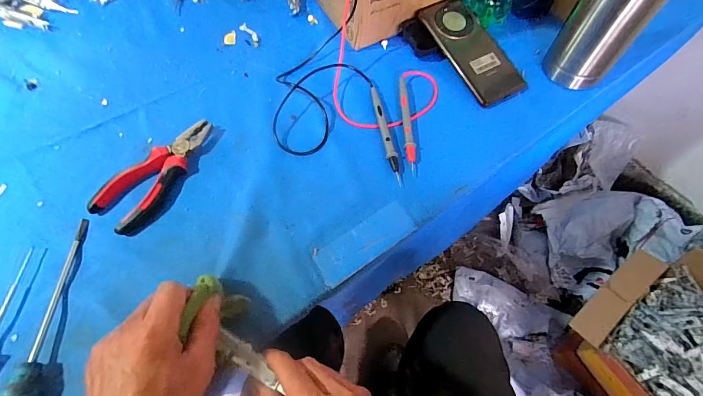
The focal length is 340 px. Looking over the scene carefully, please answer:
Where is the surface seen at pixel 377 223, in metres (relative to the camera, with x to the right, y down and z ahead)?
(0.028, 0.027, 0.377)

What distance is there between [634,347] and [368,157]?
0.724m

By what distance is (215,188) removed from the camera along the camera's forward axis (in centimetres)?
40.5

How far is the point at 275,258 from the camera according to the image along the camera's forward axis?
0.364 m

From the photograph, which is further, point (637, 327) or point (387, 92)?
point (637, 327)

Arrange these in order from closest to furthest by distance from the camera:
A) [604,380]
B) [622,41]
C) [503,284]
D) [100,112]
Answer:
1. [622,41]
2. [100,112]
3. [604,380]
4. [503,284]

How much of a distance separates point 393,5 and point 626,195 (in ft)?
2.373

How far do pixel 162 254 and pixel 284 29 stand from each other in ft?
1.224

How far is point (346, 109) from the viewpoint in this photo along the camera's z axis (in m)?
0.457

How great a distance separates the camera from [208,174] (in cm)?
41.4

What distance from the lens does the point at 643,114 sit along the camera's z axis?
774mm

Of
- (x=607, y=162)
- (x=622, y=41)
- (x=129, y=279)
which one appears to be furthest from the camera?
(x=607, y=162)

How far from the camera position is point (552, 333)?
0.894m

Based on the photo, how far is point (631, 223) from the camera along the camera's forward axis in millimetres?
832

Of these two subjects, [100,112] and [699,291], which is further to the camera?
[699,291]

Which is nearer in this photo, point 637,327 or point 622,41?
point 622,41

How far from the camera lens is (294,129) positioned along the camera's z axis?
43.6 centimetres

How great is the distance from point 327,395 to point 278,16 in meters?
0.528

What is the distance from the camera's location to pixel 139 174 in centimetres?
40.5

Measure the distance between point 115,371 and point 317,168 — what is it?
26.5cm

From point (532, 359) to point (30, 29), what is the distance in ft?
4.052

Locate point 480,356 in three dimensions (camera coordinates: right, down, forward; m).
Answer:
(0.176, 0.215, 0.467)

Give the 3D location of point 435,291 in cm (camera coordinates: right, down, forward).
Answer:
(23.6, 26.4, 96.5)
